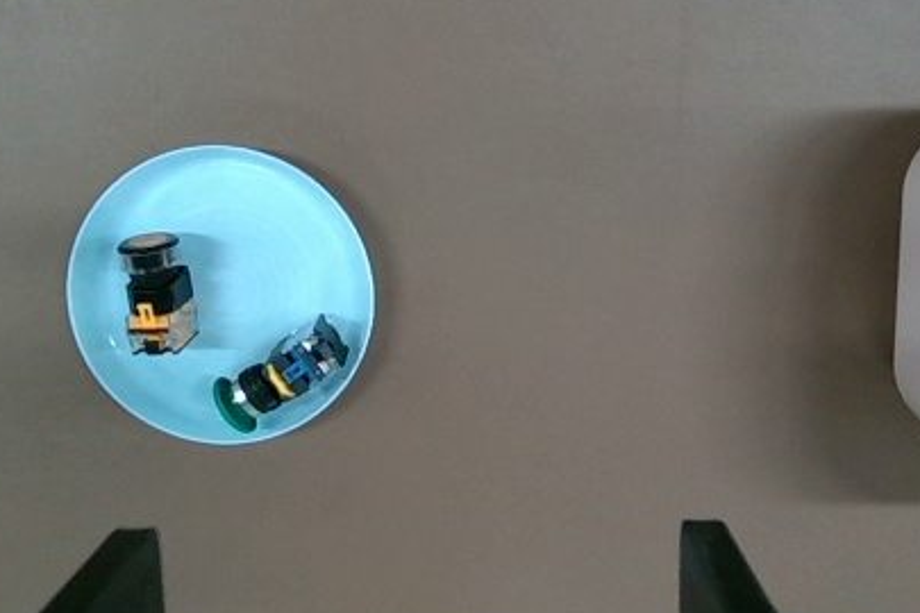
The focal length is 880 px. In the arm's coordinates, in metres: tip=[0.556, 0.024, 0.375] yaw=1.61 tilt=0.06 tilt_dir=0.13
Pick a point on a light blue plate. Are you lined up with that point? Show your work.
Light blue plate: at (276, 253)
Spot straight below the gripper: (462, 222)
Error right in the picture ~ -0.116 m
Error up in the picture ~ -0.016 m
Picture right, in the arm's axes = (cos(yaw), sin(yaw)) = (cos(1.61), sin(1.61)) = (-0.039, 0.999)
Picture up, in the arm's axes = (-sin(yaw), cos(yaw)) = (-0.999, -0.039)
Move = error right * picture right + error up * picture up = -0.116 * (-0.039, 0.999) + (-0.016) * (-0.999, -0.039) = (0.021, -0.115) m
Target = tip + move = (0.556, 0.024) + (0.021, -0.115) = (0.577, -0.091) m
Length of the move = sqrt(0.021**2 + (-0.115)**2) = 0.117 m
Lined up (within 0.02 m)? 0.117 >= 0.02, so no
